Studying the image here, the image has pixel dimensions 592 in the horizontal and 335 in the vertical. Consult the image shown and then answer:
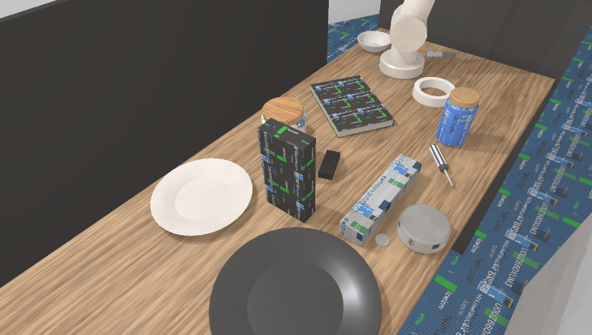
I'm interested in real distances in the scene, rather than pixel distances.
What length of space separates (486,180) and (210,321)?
0.58 metres

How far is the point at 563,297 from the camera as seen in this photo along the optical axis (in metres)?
0.92

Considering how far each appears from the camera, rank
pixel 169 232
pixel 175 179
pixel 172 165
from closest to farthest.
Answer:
pixel 169 232
pixel 175 179
pixel 172 165

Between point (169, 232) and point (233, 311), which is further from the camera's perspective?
point (169, 232)

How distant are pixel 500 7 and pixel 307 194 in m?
0.78

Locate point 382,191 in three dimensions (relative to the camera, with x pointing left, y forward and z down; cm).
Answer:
(-15.9, 66.4, 4.4)

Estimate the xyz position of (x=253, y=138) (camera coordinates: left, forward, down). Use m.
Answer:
(0.098, 0.837, -0.067)

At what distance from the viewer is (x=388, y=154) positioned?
0.79 m

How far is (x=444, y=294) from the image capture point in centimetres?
146.6

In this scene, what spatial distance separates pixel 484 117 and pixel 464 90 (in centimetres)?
16.9

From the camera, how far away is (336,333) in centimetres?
52.1

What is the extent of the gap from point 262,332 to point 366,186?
0.34 metres

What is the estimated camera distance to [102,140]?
863 mm

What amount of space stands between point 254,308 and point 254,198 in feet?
0.73

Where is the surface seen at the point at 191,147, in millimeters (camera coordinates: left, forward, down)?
(318, 1101, -60)

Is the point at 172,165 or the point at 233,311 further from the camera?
the point at 172,165

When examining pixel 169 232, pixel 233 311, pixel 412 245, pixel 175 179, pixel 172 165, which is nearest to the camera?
pixel 233 311

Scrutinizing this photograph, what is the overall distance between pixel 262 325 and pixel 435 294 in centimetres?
115.1

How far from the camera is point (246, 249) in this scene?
0.61 m

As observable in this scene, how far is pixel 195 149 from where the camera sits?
1.12m

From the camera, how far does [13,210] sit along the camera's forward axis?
0.78 metres

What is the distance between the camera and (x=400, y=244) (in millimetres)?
626
